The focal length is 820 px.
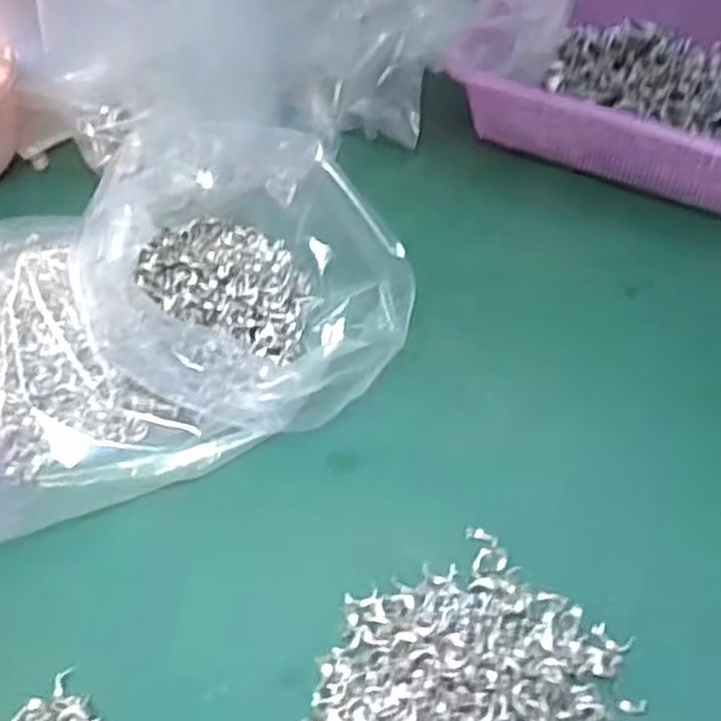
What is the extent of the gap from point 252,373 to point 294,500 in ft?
0.30

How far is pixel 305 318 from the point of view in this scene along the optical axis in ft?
1.89

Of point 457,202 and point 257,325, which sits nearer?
point 257,325

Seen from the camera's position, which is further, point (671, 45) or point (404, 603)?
point (671, 45)

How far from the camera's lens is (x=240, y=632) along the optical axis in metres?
0.45

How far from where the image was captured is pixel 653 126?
24.76 inches

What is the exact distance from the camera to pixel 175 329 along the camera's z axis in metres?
0.52

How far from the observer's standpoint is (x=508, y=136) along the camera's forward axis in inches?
26.28

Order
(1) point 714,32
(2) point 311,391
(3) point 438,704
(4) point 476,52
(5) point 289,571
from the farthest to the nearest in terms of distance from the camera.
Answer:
(1) point 714,32
(4) point 476,52
(2) point 311,391
(5) point 289,571
(3) point 438,704

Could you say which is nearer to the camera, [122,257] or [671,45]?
[122,257]

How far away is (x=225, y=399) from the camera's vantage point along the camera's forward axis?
532 millimetres

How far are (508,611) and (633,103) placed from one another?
416mm

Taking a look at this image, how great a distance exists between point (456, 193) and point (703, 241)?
196 mm

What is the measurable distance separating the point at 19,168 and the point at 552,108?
1.454ft

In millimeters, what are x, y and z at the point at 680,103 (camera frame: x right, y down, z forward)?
(255, -204, 653)

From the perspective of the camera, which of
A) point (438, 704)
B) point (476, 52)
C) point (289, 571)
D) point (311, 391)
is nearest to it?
point (438, 704)

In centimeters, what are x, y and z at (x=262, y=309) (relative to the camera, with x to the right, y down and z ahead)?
(-6.7, -3.4, 55.9)

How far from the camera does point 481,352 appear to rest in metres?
0.59

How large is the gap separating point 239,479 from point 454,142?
0.36 metres

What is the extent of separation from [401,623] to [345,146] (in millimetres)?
410

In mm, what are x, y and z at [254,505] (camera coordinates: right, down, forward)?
(-64, 88, 496)

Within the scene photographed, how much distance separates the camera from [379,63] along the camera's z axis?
26.81 inches

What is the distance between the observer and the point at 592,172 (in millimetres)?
659
